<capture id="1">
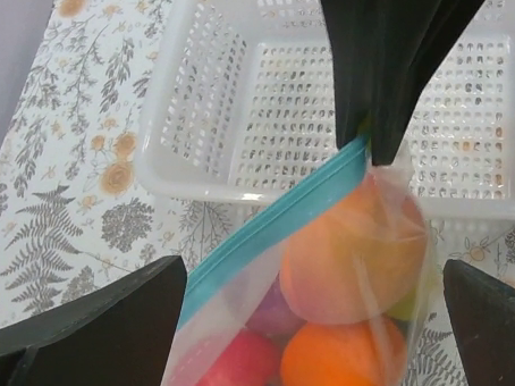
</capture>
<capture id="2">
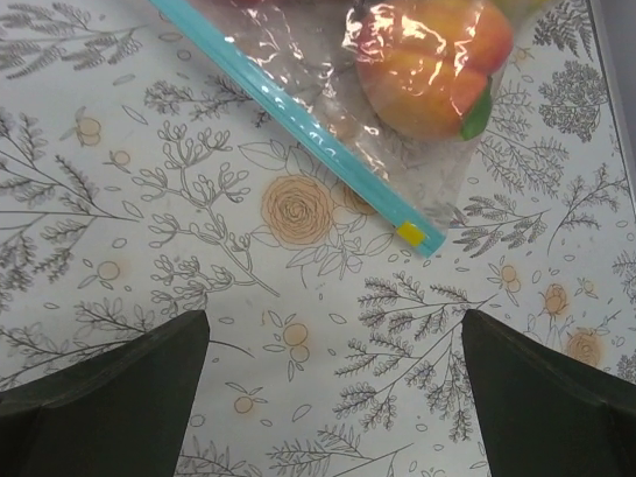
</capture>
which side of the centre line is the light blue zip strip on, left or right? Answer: left
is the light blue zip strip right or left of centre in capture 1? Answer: right
